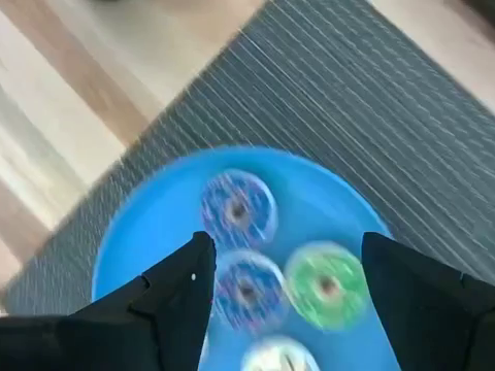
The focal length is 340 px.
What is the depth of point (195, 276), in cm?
8.1
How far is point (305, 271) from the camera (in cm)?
19.6
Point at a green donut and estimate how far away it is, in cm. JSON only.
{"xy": [326, 281], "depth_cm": 19.1}
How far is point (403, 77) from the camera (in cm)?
20.3
